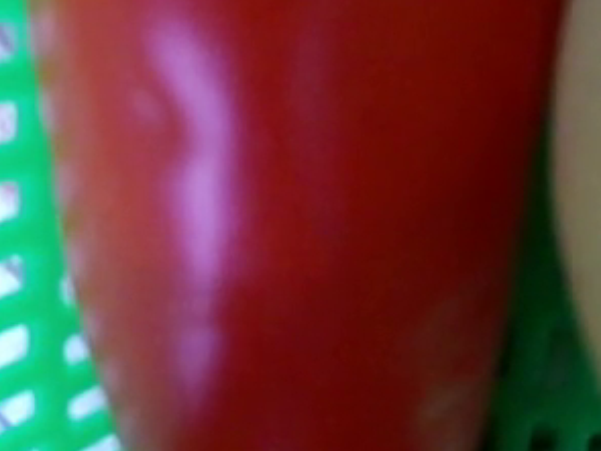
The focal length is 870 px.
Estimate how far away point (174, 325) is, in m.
0.059
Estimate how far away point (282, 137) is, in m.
0.053
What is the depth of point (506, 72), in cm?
5.7
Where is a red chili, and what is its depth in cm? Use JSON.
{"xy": [294, 196], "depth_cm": 5.4}
